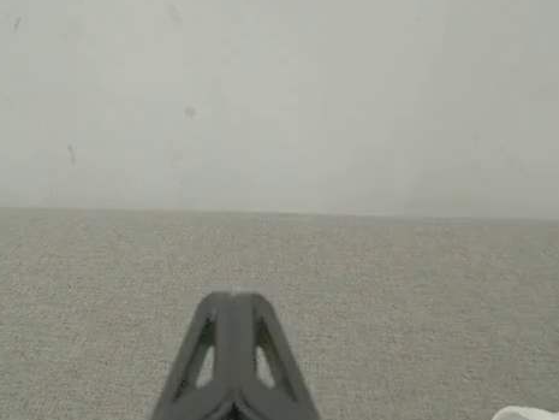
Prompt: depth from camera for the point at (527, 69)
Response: 53.6cm

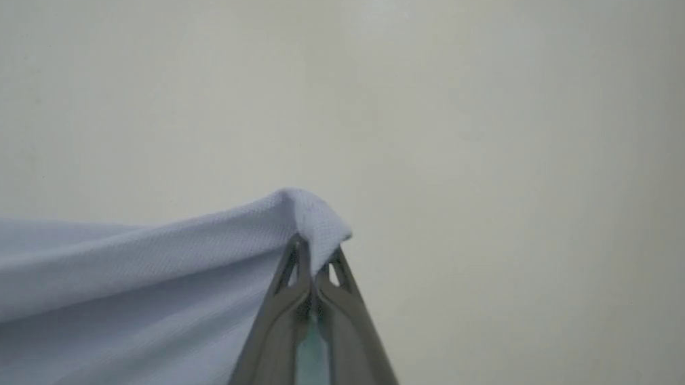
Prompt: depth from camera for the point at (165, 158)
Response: 42.2cm

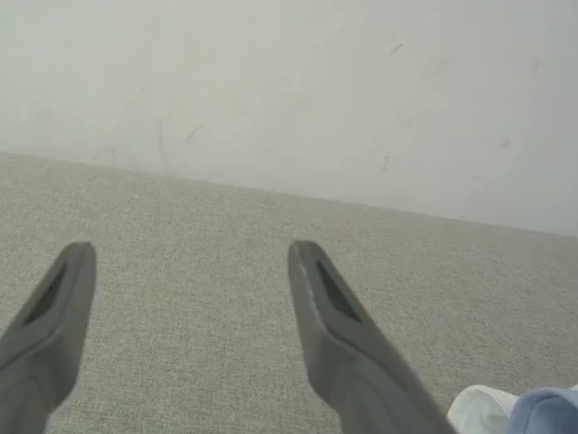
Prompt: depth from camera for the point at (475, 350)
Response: 29.6cm

